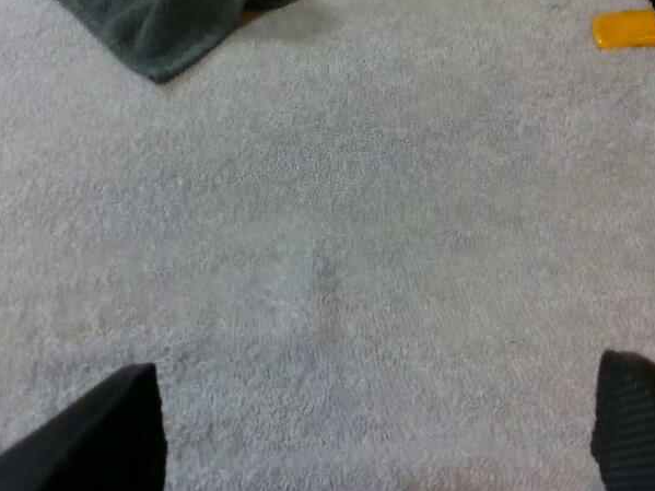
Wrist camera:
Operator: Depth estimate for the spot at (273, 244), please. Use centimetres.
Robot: about 29.3 centimetres
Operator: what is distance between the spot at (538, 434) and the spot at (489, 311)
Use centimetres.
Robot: about 5.1 centimetres
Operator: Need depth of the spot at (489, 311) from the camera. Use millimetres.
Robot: about 262 millimetres
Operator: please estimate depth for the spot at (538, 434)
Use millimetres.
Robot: about 232 millimetres
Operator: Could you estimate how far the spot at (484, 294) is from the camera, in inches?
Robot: about 10.4 inches
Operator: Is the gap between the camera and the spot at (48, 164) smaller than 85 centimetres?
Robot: yes
